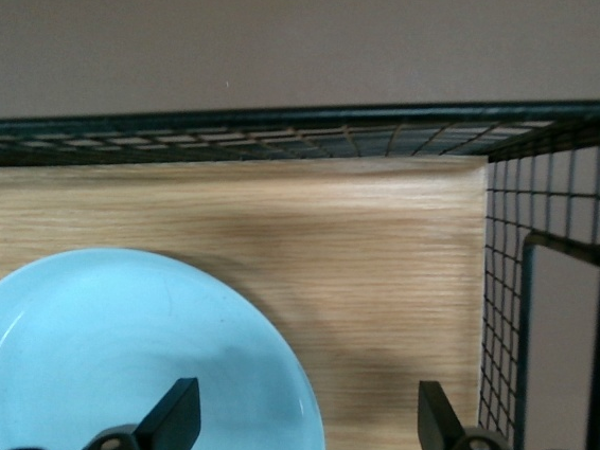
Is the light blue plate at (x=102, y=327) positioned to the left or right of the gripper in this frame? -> Left, judging by the image.
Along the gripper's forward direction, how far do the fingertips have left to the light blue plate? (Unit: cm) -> Around 3.5 centimetres forward.
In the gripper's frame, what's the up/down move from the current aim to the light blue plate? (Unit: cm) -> It's 1.6 centimetres up.
